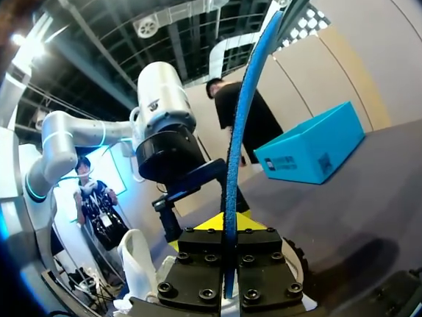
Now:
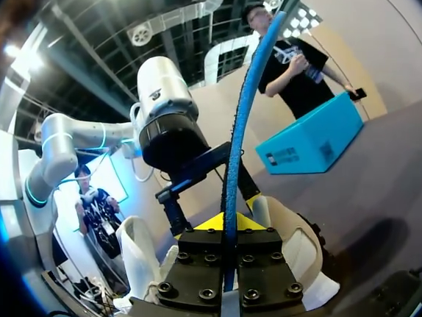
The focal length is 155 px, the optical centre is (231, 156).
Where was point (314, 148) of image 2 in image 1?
[312, 160]
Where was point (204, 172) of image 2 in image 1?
[199, 184]
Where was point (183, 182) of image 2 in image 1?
[178, 193]
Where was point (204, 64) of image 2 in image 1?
[209, 59]
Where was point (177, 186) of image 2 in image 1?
[172, 196]
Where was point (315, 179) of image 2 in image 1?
[311, 191]
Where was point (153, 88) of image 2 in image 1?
[152, 97]
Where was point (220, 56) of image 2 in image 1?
[225, 52]
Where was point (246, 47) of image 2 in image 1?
[252, 44]
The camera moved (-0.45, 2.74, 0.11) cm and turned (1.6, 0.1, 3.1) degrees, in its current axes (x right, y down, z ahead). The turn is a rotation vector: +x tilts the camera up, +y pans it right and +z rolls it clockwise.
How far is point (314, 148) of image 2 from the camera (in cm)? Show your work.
Same point in image 1: (312, 160)
Lens distortion: too large to triangulate
Estimated depth ≈ 34.6 cm
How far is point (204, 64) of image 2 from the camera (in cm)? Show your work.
Same point in image 1: (209, 59)
Lens distortion: too large to triangulate
Estimated depth ≈ 521.8 cm
